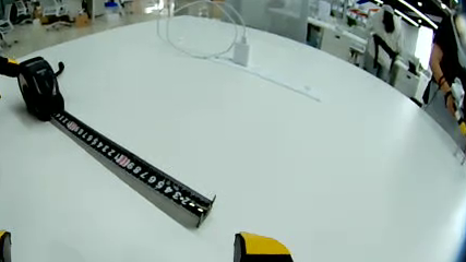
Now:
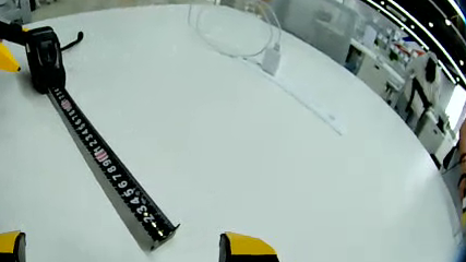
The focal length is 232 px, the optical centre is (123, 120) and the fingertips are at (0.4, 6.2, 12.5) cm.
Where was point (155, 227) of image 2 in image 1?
[194, 206]
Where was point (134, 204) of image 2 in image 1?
[169, 193]
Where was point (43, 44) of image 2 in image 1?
[38, 72]
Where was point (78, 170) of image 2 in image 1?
[101, 179]
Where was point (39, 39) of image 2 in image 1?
[34, 69]
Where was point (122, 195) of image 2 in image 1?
[156, 188]
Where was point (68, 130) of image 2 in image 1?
[82, 147]
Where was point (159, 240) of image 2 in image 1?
[204, 214]
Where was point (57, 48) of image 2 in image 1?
[52, 75]
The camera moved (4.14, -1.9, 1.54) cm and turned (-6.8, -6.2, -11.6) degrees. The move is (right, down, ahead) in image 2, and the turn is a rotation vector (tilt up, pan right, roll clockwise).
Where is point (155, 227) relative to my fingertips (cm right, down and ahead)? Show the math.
Match in image 1: (194, 206)
Lens distortion: large, but it has little effect on this depth
With the camera's turn undone = (194, 206) rotated by (6.8, 6.2, 11.6) degrees = (203, 193)
Parallax in x = 203 - 155 = 48 px
Pixels from centre = 203 - 123 = 80 px
Depth = (focal length * move right - pixels from centre * move ahead) / parallax = (232 * 4.14 - 80 * 1.54) / 48 = (960.48 - 123.2) / 48 = 837.28 / 48 = 17.4 cm
Right of the camera ≈ 2.6 cm
Down from the camera ≈ 8.7 cm
Offset = (right, down, depth) - fingertips = (2.6, 8.7, 17.4) - (0.4, 6.2, 12.5) = (2.2, 2.5, 4.9) cm
If I closed now, would that point be between the fingertips? no
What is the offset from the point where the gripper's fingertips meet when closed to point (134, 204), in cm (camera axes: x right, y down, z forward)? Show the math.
Match in image 1: (169, 193)
Lens distortion: small
With the camera's turn undone = (169, 193) rotated by (6.8, 6.2, 11.6) degrees = (181, 175)
Parallax in x = 181 - 134 = 47 px
Pixels from centre = 181 - 123 = 58 px
Depth = (focal length * move right - pixels from centre * move ahead) / parallax = (232 * 4.14 - 58 * 1.54) / 47 = (960.48 - 89.32) / 47 = 871.16 / 47 = 18.5 cm
Right of the camera ≈ 1.0 cm
Down from the camera ≈ 7.0 cm
Offset = (right, down, depth) - fingertips = (1.0, 7.0, 18.5) - (0.4, 6.2, 12.5) = (0.6, 0.8, 6.0) cm
If I closed now, would that point be between the fingertips? no
